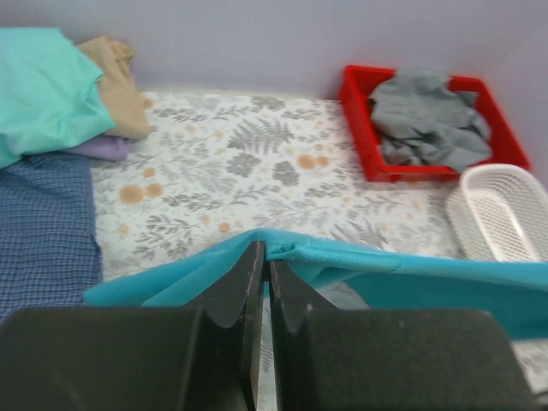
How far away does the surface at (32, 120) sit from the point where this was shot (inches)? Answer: The estimated depth of the surface at (32, 120) from the camera is 19.2 in.
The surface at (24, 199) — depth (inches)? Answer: The camera sees the surface at (24, 199) at a depth of 19.9 in.
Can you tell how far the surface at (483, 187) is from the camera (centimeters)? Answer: Seen from the camera, the surface at (483, 187) lies at a depth of 80.7 cm.
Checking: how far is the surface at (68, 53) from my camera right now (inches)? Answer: The estimated depth of the surface at (68, 53) from the camera is 21.1 in.
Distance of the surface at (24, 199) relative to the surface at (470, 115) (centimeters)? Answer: The distance from the surface at (470, 115) to the surface at (24, 199) is 96.5 cm.
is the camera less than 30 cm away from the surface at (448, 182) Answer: No
